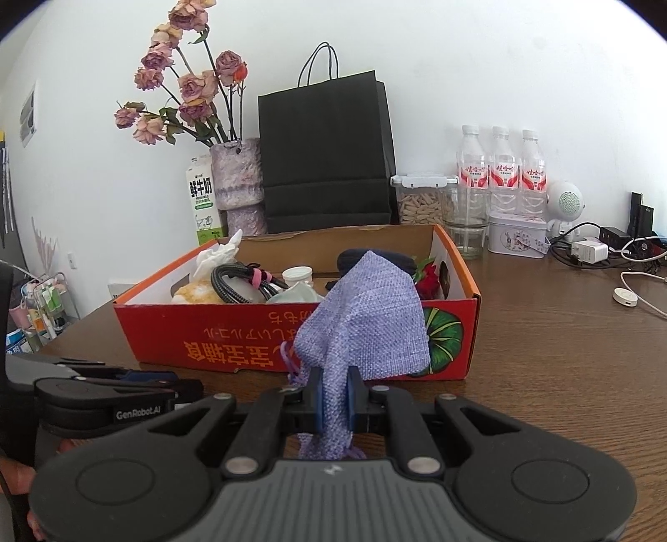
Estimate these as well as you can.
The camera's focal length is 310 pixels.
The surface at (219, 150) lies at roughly 56.3 centimeters from the camera.
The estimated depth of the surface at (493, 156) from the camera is 48.3 centimeters.
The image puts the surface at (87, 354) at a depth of 30.8 centimeters.
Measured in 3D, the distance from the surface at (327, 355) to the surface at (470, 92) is 61.6 centimeters.
